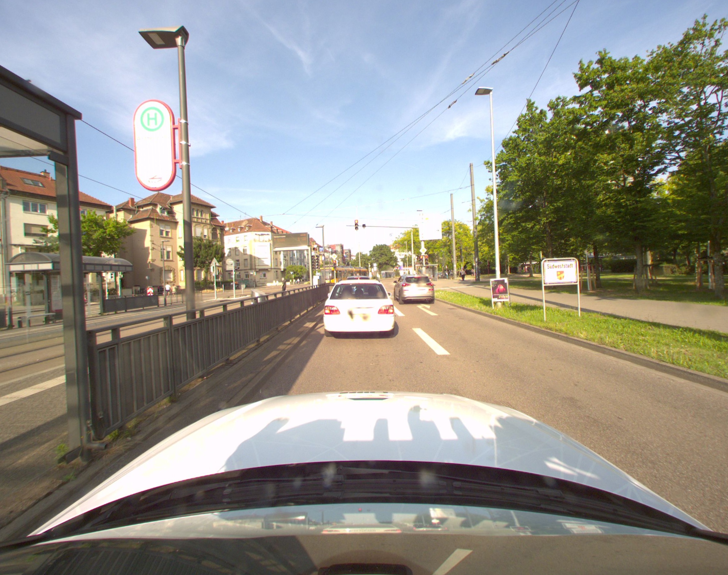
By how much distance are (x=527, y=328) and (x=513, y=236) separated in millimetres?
14859

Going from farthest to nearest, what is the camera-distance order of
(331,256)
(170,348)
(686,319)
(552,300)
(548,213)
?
1. (331,256)
2. (548,213)
3. (552,300)
4. (686,319)
5. (170,348)

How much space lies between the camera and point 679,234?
16895 millimetres

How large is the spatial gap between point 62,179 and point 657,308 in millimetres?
13065

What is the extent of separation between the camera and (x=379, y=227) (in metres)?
24.4

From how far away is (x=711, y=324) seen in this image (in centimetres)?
681

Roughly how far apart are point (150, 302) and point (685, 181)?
27.2 meters

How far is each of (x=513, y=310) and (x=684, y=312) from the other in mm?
4208

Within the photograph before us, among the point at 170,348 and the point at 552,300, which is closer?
the point at 170,348

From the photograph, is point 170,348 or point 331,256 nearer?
point 170,348

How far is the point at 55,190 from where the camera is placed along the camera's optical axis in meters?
2.09

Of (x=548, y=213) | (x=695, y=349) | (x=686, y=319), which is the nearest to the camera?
(x=695, y=349)

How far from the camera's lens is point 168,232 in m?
51.4

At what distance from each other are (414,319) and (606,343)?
217 inches

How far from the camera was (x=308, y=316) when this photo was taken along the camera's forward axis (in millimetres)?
10911

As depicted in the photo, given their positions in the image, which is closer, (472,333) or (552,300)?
(472,333)

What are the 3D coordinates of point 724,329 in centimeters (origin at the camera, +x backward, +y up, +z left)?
(-637, -84, -737)

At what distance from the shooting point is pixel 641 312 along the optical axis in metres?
8.91

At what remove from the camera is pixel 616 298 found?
12.2 metres

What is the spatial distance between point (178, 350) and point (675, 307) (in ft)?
42.1

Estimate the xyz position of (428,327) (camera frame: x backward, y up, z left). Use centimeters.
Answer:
(-896, -115, -188)

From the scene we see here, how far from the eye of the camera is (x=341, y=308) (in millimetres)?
6907

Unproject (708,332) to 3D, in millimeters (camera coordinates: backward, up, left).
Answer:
(-6041, -851, -6671)
